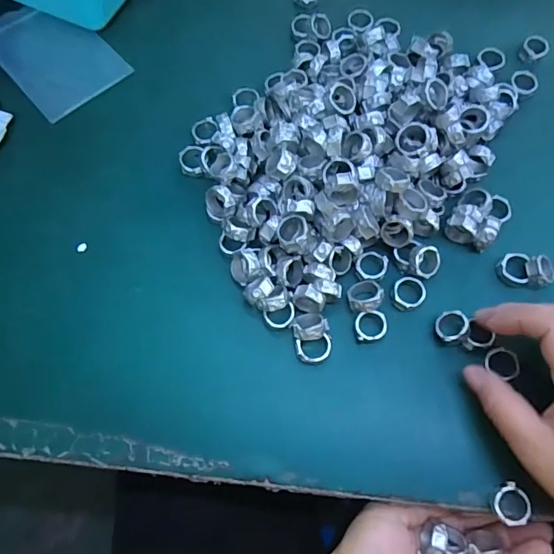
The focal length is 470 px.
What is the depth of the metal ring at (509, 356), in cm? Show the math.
Opposite edges: (487, 351), (519, 374)
Real span ≈ 2.5 cm
Span in the image = √((519 - 487)² + (374 - 351)²) = 39 px
Distance = focal length · real span / span in the image = 470 · 2.5 / 39 = 30.1 cm
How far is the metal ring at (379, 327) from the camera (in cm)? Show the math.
Opposite edges: (353, 326), (387, 326)
Real span ≈ 2.2 cm
Span in the image = 387 - 353 = 34 px
Distance = focal length · real span / span in the image = 470 · 2.2 / 34 = 30.4 cm
